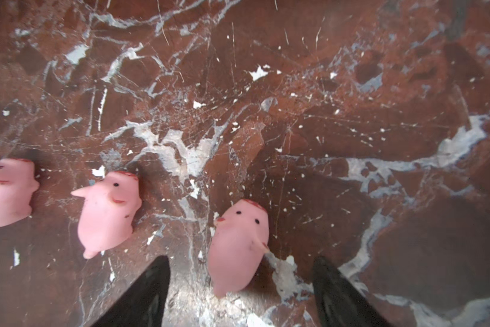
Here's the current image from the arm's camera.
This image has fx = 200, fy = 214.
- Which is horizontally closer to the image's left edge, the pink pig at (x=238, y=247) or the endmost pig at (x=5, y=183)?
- The endmost pig.
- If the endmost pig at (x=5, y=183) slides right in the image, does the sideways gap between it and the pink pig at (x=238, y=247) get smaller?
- Yes.
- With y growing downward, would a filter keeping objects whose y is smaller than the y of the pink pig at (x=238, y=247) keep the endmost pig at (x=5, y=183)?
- Yes.
